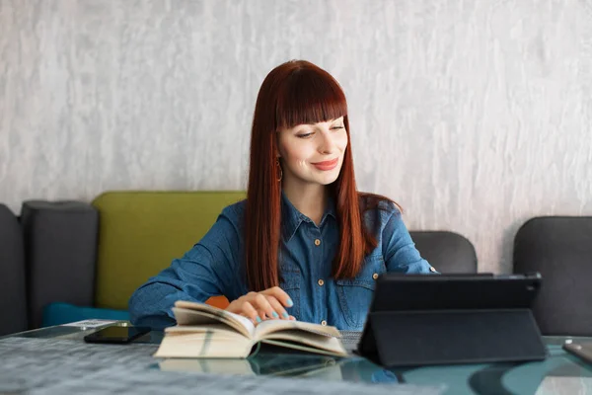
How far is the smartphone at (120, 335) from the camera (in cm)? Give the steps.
Edge pixels: (83, 339), (150, 329)
True size parallel to the image plane ≈ 10.5 cm
Apparent size = √((150 - 83)² + (339 - 329)²) = 68 px
Focal length ≈ 730 px
Distance = focal length · true size / apparent size = 730 · 10.5 / 68 = 112.7 cm
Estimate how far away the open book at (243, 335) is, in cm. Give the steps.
Edge pixels: (164, 329), (339, 331)
True size parallel to the image plane ≈ 24.0 cm
Apparent size = √((339 - 164)² + (331 - 329)²) = 175 px
Distance = focal length · true size / apparent size = 730 · 24.0 / 175 = 100.1 cm
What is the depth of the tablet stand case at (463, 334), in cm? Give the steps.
Edge pixels: (359, 341), (541, 336)
True size parallel to the image plane ≈ 24.0 cm
Apparent size = √((541 - 359)² + (341 - 336)²) = 182 px
Distance = focal length · true size / apparent size = 730 · 24.0 / 182 = 96.3 cm
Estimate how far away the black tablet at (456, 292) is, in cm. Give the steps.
Edge pixels: (374, 293), (539, 291)
True size parallel to the image plane ≈ 21.5 cm
Apparent size = √((539 - 374)² + (293 - 291)²) = 165 px
Distance = focal length · true size / apparent size = 730 · 21.5 / 165 = 95.1 cm
